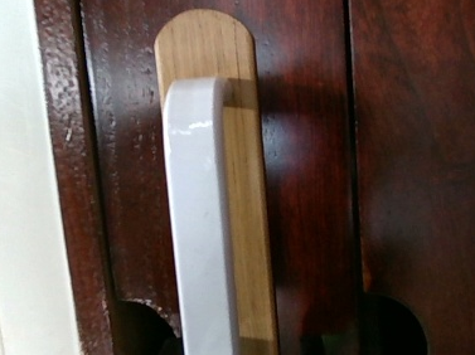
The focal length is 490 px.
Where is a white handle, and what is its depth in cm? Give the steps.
Location: (192, 111)
Edge pixels: (178, 280), (232, 276)
Span in pixels = sqrt((232 - 178)^2 + (280 - 276)^2) = 54 px
True span: about 1.4 cm
Distance from the camera = focal length * true span / span in pixels = 490 * 1.4 / 54 = 12.7 cm
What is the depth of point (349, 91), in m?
0.143
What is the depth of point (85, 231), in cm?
15.8
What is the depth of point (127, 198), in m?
0.155
